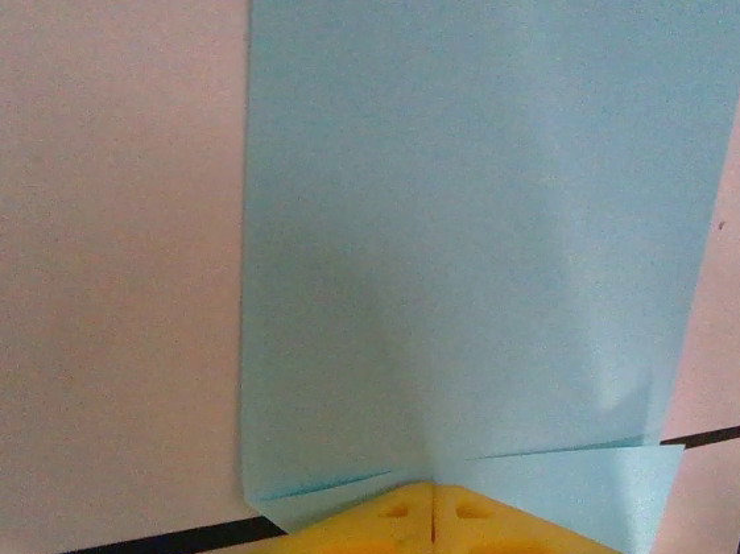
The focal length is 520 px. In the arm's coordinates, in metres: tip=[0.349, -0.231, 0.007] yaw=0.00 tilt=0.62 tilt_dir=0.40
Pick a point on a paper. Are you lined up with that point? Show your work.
Paper: at (482, 178)
Where the gripper would land if it went straight down: (425, 508)
Error right in the image ≈ 0.010 m
Error up in the image ≈ 0.057 m
Image right, in the arm's axes = (cos(yaw), sin(yaw)) = (cos(0.00), sin(0.00)) = (1.000, 0.000)
Image up, in the arm's axes = (-sin(yaw), cos(yaw)) = (0.000, 1.000)
Move = error right × image right + error up × image up = 0.010 × (1.000, 0.000) + 0.057 × (0.000, 1.000) = (0.010, 0.057) m
Goal = tip + move = (0.349, -0.231) + (0.010, 0.057) = (0.359, -0.174) m
Length of the move = √(0.010² + 0.057²) = 0.058 m
Lined up (within 0.02 m)? 0.058 ≥ 0.02, so no
